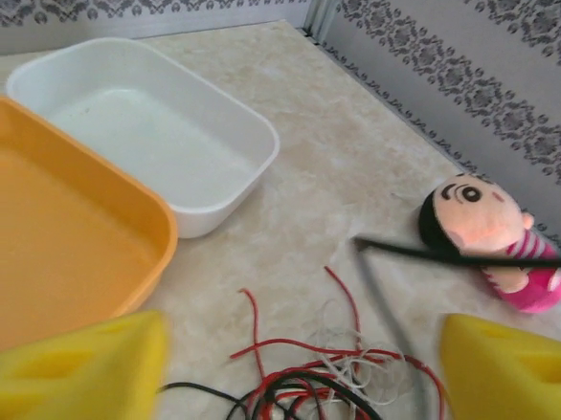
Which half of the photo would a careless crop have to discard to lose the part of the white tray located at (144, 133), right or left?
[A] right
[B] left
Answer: B
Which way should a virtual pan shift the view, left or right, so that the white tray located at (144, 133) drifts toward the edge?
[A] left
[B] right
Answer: B
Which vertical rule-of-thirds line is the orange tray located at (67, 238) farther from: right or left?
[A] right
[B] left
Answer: A
